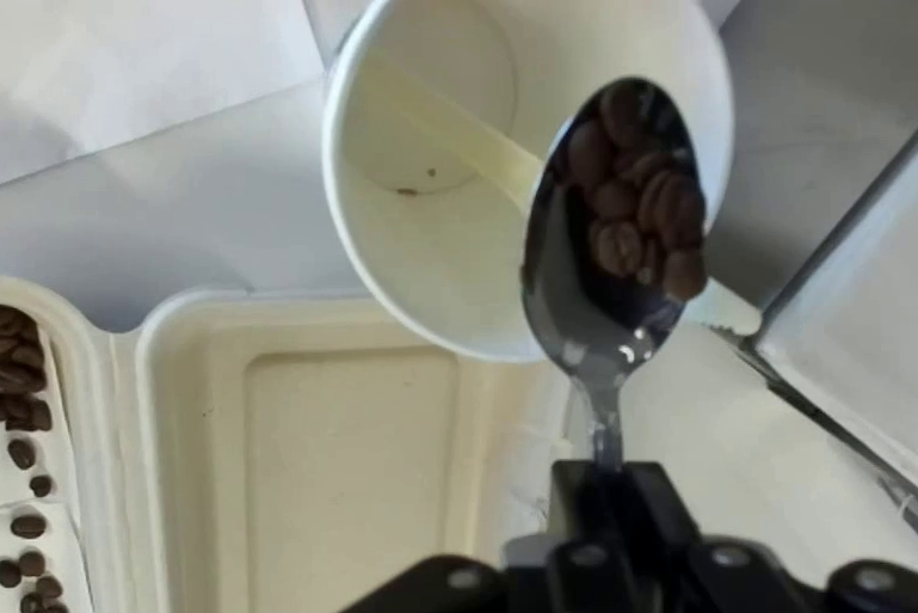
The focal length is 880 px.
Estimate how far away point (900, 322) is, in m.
0.214
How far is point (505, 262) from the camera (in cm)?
22.9
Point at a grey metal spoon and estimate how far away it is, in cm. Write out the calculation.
Position in the image: (614, 273)
Edges: (614, 81), (614, 470)
Size in pixels = 470 - 81 = 389 px
Actual size ≈ 6.9 cm
Depth = focal length × actual size / size in pixels = 880 × 6.9 / 389 = 15.6 cm
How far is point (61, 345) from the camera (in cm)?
25.8
